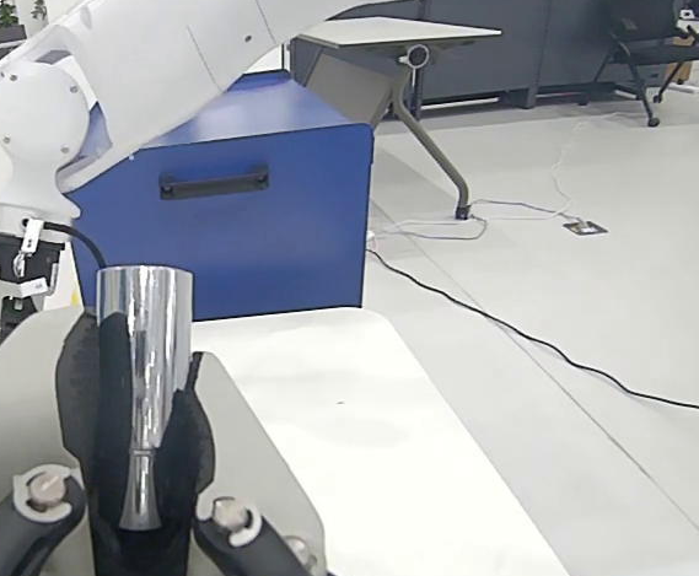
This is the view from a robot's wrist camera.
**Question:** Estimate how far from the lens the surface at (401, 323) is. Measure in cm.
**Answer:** 208.9 centimeters, roughly.

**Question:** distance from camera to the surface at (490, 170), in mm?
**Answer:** 3561 millimeters, roughly.

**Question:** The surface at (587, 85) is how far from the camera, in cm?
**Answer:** It's 488.2 centimeters away.

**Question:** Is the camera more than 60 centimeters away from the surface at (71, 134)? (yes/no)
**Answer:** No.

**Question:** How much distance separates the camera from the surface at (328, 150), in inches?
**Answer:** Roughly 31.5 inches.

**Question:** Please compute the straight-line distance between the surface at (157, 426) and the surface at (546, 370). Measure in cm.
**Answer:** 186.5 centimeters or so.

